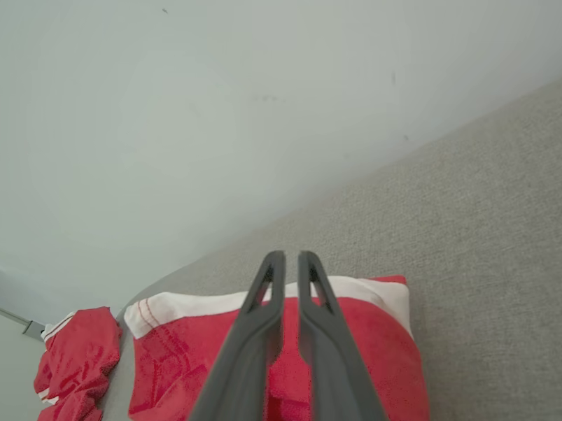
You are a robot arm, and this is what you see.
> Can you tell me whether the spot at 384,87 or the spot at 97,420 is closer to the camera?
The spot at 97,420 is closer.
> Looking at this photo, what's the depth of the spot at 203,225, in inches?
Somewhere near 28.9 inches.
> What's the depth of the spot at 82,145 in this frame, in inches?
It's about 24.2 inches away.
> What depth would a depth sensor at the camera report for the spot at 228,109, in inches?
It's 20.3 inches away.
